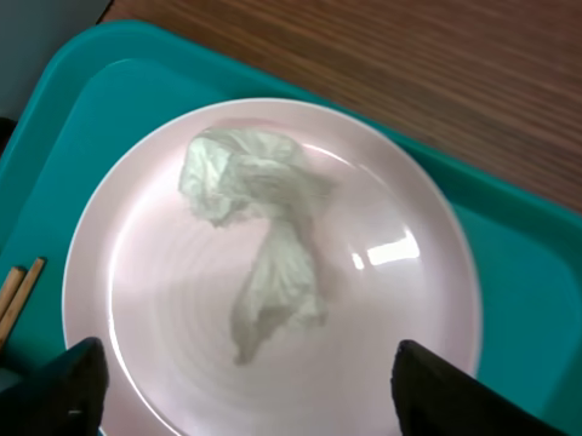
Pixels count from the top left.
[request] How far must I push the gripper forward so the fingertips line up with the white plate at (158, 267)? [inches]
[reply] 3.9 inches more.
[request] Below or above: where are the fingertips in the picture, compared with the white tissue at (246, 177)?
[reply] The fingertips appear below the white tissue at (246, 177) in the picture.
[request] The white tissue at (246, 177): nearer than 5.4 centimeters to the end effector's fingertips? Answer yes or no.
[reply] No
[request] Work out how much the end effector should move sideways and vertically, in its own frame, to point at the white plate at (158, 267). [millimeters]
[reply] Move the gripper 46 millimeters to the left and 35 millimeters down.
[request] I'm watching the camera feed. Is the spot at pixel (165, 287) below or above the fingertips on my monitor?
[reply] The spot at pixel (165, 287) appears above the fingertips in the image.
